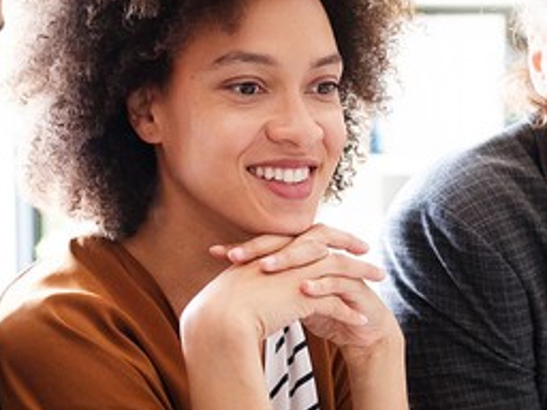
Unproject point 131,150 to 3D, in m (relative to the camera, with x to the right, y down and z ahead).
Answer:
(-0.13, -0.05, 1.66)

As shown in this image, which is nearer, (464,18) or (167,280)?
(167,280)

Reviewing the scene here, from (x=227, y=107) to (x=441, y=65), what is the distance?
5.97 feet

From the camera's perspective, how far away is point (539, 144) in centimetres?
202

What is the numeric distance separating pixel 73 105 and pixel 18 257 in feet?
6.15

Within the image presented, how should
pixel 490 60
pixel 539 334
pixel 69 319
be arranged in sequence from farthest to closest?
pixel 490 60, pixel 539 334, pixel 69 319

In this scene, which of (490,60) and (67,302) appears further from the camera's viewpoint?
(490,60)

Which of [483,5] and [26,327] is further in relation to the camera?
[483,5]

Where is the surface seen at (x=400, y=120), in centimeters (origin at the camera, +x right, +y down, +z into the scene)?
(25, -16, 337)

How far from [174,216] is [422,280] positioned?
0.35 meters

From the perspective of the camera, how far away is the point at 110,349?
4.84ft

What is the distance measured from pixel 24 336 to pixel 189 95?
27 centimetres

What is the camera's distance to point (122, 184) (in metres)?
1.65

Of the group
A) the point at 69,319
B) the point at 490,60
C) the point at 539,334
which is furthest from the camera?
the point at 490,60

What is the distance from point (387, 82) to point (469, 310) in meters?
0.26

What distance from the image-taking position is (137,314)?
1.55 meters

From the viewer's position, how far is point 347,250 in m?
1.63

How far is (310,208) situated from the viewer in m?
1.61

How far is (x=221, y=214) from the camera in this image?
1.60 meters

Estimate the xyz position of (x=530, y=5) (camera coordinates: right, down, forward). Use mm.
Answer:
(318, -248, 2152)

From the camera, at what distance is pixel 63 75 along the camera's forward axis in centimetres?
165

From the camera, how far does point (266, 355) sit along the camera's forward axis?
5.37 feet

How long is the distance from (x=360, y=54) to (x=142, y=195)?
27 centimetres
